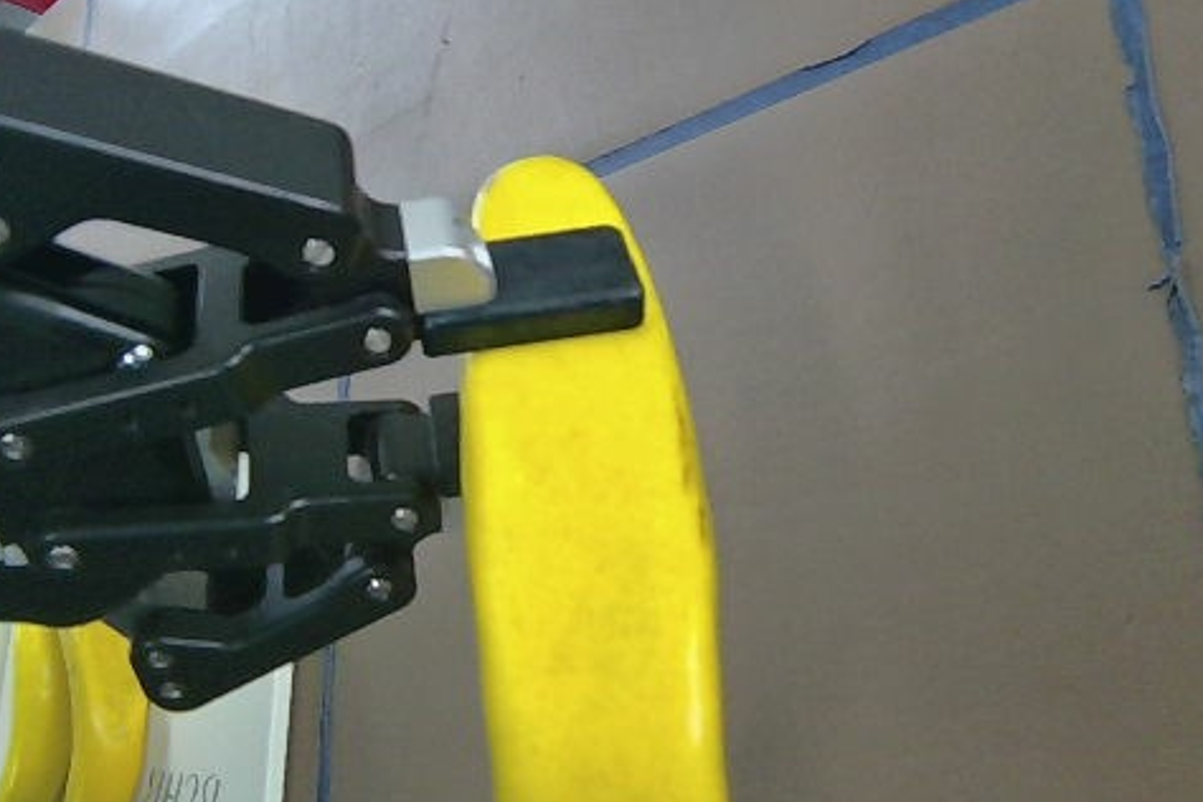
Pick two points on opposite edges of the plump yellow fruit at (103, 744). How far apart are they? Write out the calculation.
Actual size ≈ 3.8 cm
Opposite edges: (73, 743), (144, 747)
Size in pixels = sqrt((144 - 73)^2 + (747 - 743)^2) = 71 px
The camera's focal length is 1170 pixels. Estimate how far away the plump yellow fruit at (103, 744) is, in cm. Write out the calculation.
Depth = focal length * actual size / size in pixels = 1170 * 3.8 / 71 = 62.6 cm
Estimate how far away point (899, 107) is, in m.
0.409
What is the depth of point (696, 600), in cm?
20.7
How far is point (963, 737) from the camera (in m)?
0.344
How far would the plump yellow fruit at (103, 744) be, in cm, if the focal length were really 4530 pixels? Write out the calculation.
Depth = focal length * actual size / size in pixels = 4530 * 3.8 / 71 = 242.5 cm
